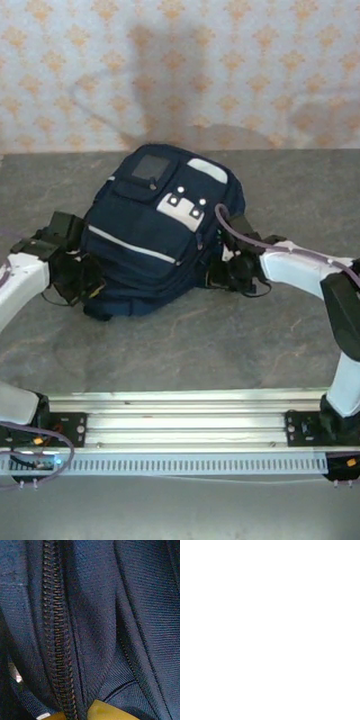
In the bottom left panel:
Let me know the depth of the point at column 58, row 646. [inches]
2.9in
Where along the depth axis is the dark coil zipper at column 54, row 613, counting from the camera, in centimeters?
7.2cm
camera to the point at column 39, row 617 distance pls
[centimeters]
7.2cm
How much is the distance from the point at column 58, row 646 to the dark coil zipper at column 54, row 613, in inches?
0.5in
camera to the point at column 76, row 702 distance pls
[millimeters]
77mm
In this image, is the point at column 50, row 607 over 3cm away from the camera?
yes
